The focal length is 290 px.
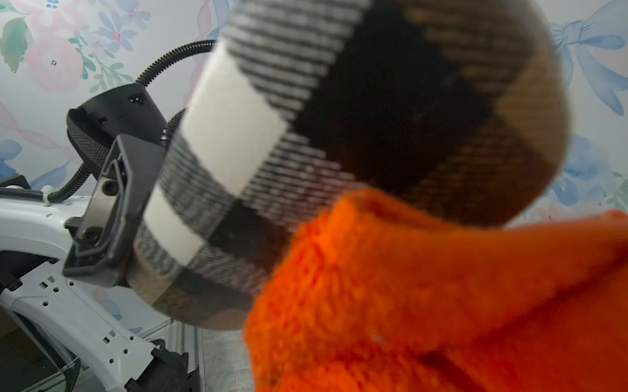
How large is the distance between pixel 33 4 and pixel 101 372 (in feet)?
1.894

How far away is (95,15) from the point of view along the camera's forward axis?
1.783ft

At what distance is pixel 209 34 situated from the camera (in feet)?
2.032

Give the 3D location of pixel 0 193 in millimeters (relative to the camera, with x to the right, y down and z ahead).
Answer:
(-350, -2, 334)

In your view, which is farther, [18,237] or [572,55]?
[572,55]

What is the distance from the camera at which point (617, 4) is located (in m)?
0.398

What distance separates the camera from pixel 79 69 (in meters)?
0.557

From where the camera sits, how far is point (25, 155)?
22.31 inches

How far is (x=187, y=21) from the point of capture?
59.8 cm

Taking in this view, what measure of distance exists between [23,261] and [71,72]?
36.0cm

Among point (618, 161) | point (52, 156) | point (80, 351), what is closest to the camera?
point (80, 351)

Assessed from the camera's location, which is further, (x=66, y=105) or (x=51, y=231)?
(x=66, y=105)

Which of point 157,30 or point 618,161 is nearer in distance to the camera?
point 618,161

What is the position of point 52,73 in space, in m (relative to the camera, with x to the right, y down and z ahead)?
(-0.479, -0.211, 0.546)

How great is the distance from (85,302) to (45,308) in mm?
41

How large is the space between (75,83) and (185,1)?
256mm

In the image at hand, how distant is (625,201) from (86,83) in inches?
38.51

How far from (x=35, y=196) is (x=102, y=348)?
0.689ft

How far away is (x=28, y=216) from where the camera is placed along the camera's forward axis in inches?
11.73

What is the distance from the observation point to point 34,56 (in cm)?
53.2

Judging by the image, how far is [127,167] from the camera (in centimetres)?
12.4

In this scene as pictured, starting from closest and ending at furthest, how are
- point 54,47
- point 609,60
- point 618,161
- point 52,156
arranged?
point 609,60
point 618,161
point 54,47
point 52,156

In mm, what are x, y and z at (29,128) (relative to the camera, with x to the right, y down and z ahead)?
(-531, -118, 558)
